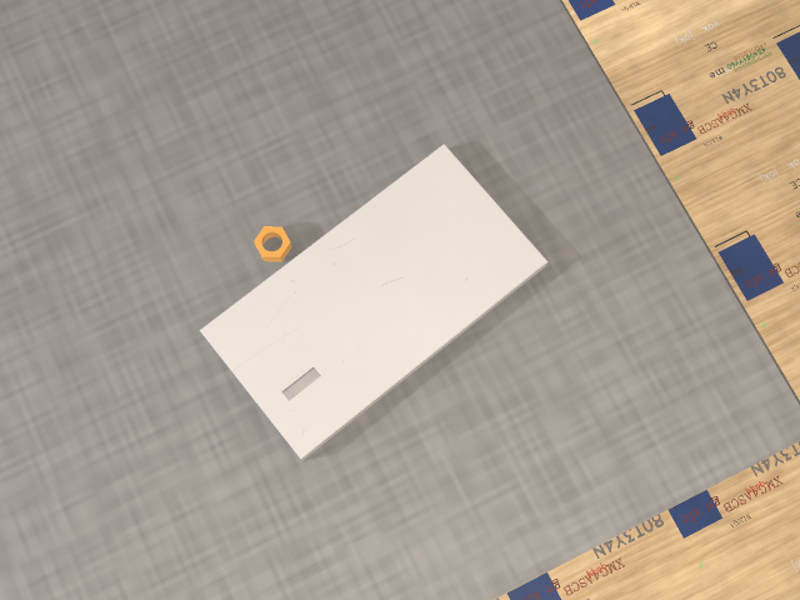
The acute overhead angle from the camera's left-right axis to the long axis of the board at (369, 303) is 39°.
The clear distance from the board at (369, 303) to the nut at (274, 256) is 0.4 centimeters.
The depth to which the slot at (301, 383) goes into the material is 0.4 centimeters.
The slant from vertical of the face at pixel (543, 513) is 90°.
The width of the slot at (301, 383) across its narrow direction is 0.6 centimeters.
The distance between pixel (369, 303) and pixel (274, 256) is 5.4 centimeters.
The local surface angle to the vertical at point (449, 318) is 90°.
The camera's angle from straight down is 15°.
